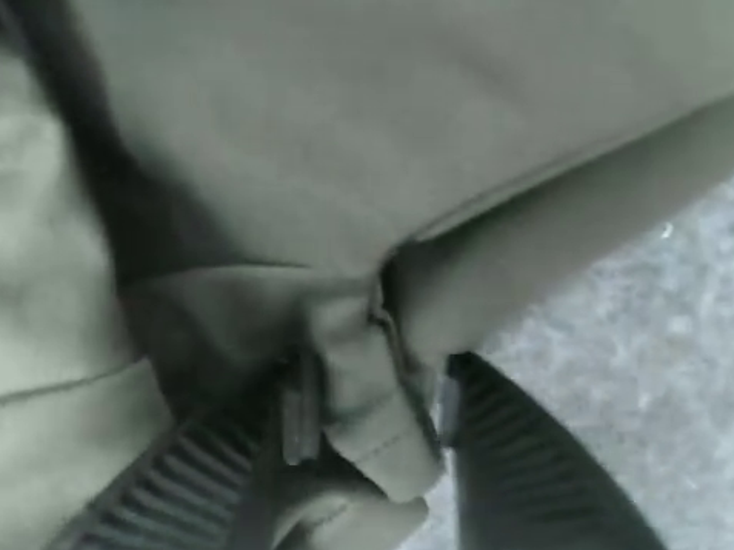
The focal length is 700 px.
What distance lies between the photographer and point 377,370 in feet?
0.499

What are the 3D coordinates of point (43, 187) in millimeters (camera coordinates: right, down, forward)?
(-61, -17, 131)

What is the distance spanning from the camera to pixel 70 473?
0.135m

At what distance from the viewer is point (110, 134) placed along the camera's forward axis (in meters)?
0.142

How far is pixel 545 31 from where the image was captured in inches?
5.11

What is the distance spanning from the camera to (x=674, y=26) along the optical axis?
12.9cm

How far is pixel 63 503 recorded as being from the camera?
0.134 m

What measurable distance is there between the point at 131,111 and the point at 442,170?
0.208 feet

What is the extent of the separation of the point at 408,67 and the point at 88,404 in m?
0.090

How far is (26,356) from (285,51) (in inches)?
2.98

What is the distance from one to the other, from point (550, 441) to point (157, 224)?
3.56 inches

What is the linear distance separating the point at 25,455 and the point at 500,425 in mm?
90

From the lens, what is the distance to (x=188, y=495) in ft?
0.380

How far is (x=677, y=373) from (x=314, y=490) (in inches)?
3.18

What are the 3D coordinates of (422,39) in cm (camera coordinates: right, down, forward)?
(1.0, -4.5, 13.2)

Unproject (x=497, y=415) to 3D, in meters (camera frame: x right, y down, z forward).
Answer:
(0.025, 0.027, 0.136)

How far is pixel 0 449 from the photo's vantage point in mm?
133

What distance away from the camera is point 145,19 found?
0.432 feet
